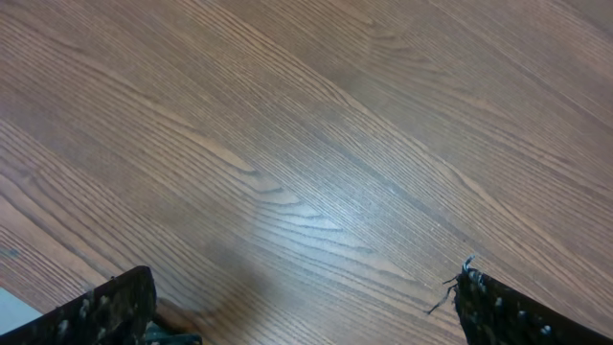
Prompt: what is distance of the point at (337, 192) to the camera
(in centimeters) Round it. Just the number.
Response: 41

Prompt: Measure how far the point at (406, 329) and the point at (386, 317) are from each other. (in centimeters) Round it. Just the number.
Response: 3

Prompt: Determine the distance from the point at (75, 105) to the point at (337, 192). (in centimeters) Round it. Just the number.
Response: 34

